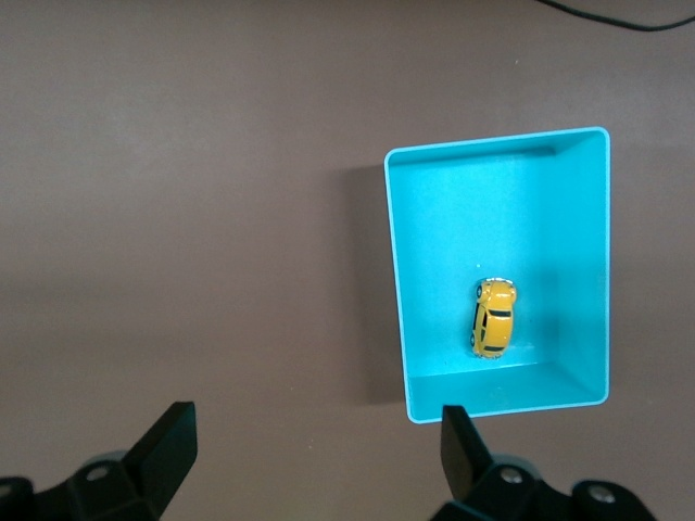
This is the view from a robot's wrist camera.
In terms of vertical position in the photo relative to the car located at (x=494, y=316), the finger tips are further down.
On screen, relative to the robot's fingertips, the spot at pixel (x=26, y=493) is lower.
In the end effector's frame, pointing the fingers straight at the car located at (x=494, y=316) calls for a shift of 8.0 in to the right and 2.2 in down.
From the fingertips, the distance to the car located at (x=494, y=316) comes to 17.1 in.
